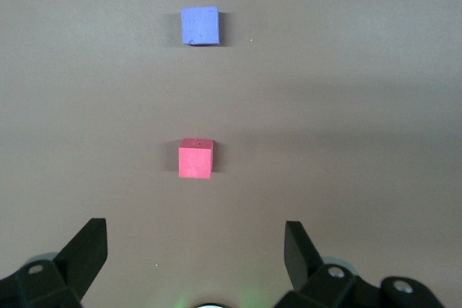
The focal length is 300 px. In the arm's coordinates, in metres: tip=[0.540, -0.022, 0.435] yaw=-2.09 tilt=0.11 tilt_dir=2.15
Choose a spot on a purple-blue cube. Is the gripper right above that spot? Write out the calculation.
Purple-blue cube: pixel (201, 19)
Going straight down, the gripper lands at: (221, 113)
Error right in the image ≈ -0.029 m
Error up in the image ≈ 0.169 m
Image right, in the arm's axes = (cos(yaw), sin(yaw)) = (cos(-2.09), sin(-2.09)) = (-0.496, -0.868)
Image up, in the arm's axes = (-sin(yaw), cos(yaw)) = (0.868, -0.496)
Move = error right × image right + error up × image up = -0.029 × (-0.496, -0.868) + 0.169 × (0.868, -0.496) = (0.161, -0.059) m
New position = tip + move = (0.540, -0.022) + (0.161, -0.059) = (0.701, -0.081) m
Length of the move = √(0.161² + (-0.059)²) = 0.171 m
Lined up (within 0.02 m)? 0.171 ≥ 0.02, so no
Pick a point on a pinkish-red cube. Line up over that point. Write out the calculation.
Pinkish-red cube: pixel (195, 151)
Going straight down, the gripper lands at: (221, 113)
Error right in the image ≈ -0.047 m
Error up in the image ≈ -0.061 m
Image right, in the arm's axes = (cos(yaw), sin(yaw)) = (cos(-2.09), sin(-2.09)) = (-0.496, -0.868)
Image up, in the arm's axes = (-sin(yaw), cos(yaw)) = (0.868, -0.496)
Move = error right × image right + error up × image up = -0.047 × (-0.496, -0.868) + (-0.061) × (0.868, -0.496) = (-0.030, 0.071) m
New position = tip + move = (0.540, -0.022) + (-0.030, 0.071) = (0.510, 0.049) m
Length of the move = √((-0.030)² + 0.071²) = 0.077 m
Lined up before the move (within 0.02 m)? 0.077 ≥ 0.02, so no
